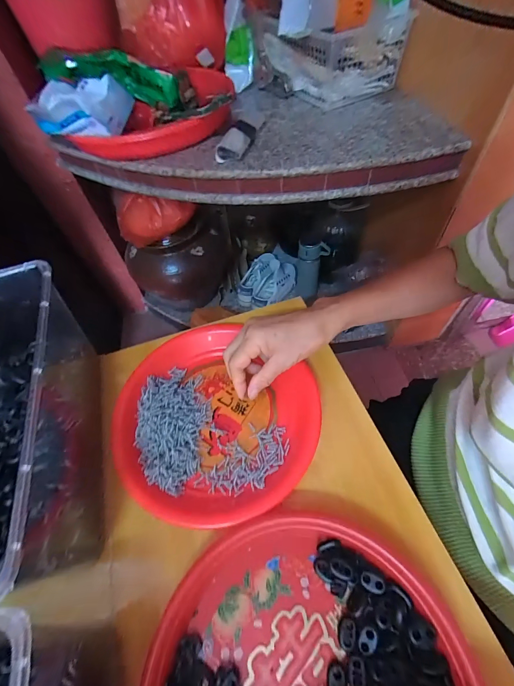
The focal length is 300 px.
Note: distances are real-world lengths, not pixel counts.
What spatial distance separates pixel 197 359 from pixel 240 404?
0.293 feet

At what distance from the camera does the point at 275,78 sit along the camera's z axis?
2.090 feet

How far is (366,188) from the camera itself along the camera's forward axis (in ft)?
1.724

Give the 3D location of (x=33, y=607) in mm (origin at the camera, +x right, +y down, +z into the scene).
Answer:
(-185, 218, 248)

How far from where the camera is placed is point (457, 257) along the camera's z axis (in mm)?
349

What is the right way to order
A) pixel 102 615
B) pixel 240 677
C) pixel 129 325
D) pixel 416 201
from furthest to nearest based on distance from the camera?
1. pixel 129 325
2. pixel 416 201
3. pixel 102 615
4. pixel 240 677

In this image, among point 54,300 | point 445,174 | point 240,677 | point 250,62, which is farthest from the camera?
point 250,62

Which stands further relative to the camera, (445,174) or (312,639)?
(445,174)

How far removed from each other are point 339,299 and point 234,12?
635 millimetres

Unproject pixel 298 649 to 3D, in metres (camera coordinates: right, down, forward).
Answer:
(0.033, 0.246, 0.242)

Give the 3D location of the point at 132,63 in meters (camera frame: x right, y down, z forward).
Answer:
(-0.221, -0.495, 0.532)

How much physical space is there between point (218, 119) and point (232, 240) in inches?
21.91

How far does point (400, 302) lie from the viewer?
13.73 inches

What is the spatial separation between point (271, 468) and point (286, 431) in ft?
0.142

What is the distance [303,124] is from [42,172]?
0.632 meters

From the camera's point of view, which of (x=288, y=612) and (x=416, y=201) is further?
(x=416, y=201)

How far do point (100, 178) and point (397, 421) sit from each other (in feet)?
2.407

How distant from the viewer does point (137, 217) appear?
0.736 metres

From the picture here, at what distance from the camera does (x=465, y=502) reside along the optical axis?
30.8 cm

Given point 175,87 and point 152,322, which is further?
point 152,322

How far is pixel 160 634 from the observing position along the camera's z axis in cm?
23.9

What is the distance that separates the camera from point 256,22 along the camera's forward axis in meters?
0.574

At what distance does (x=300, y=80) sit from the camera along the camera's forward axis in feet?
1.957
